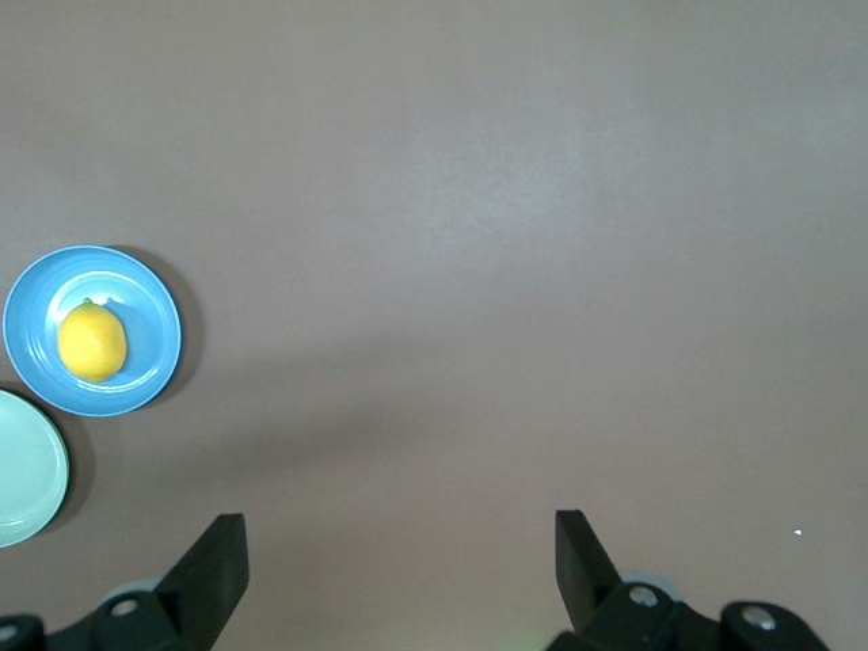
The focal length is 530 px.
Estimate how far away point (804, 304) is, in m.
0.64
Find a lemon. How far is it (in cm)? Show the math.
Location: (92, 342)
Endpoints: (65, 317), (119, 370)
Apparent size = √((119 - 65)² + (370 - 317)²) = 76 px
Real size ≈ 7.8 cm
Depth = focal length × real size / apparent size = 530 × 7.8 / 76 = 54.4 cm
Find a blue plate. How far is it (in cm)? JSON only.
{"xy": [143, 305], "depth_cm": 60.3}
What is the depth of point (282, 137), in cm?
59.5
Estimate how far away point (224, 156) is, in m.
0.60
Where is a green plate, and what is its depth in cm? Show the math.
Location: (27, 468)
Endpoints: (35, 406), (35, 535)
Apparent size = 535 - 406 = 129 px
Real size ≈ 15.5 cm
Depth = focal length × real size / apparent size = 530 × 15.5 / 129 = 63.7 cm
